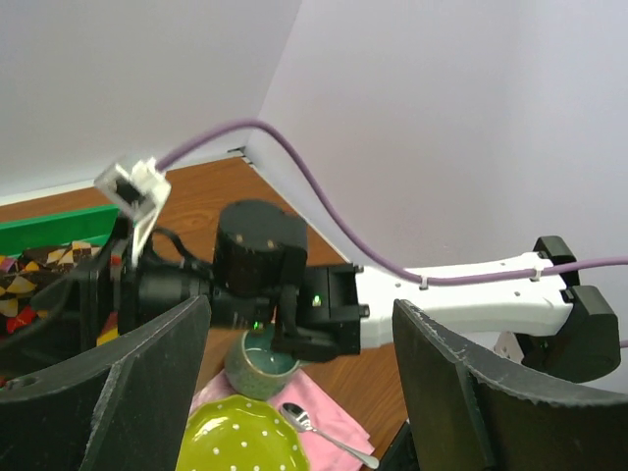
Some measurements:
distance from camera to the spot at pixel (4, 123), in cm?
56.6 centimetres.

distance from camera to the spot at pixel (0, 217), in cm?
60.3 centimetres.

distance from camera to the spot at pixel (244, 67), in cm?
84.4 centimetres.

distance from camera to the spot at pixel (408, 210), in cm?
83.9 centimetres.

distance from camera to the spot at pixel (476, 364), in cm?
8.1 centimetres.

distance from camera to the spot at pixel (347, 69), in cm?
81.8 centimetres.

